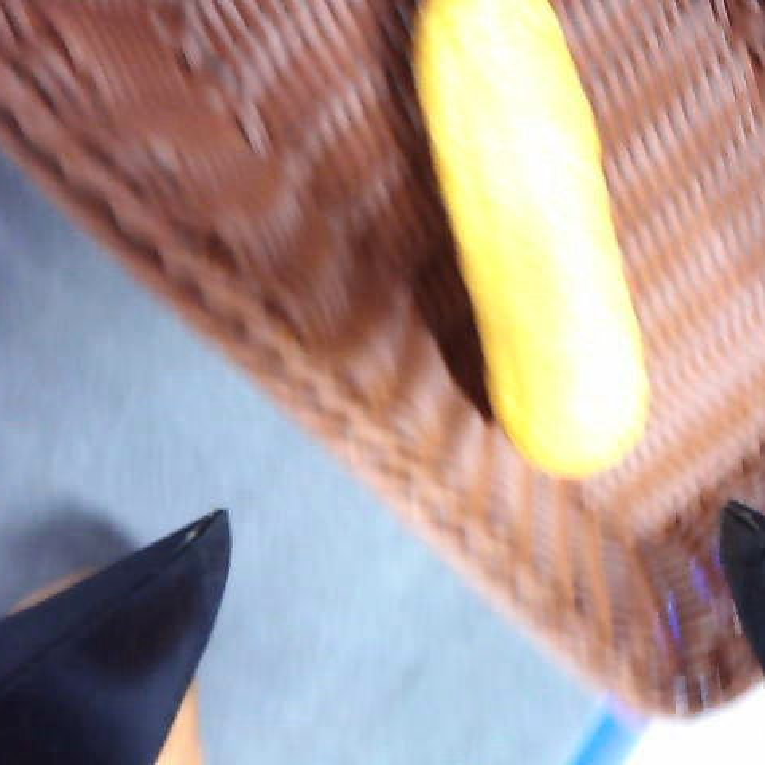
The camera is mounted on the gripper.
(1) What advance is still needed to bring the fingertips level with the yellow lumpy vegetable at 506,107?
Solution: 10.7 cm more.
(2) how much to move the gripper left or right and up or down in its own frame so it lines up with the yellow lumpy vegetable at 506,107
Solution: Go 0.8 cm to the right and 7.3 cm up.
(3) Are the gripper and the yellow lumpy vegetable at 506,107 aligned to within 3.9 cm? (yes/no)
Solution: No.
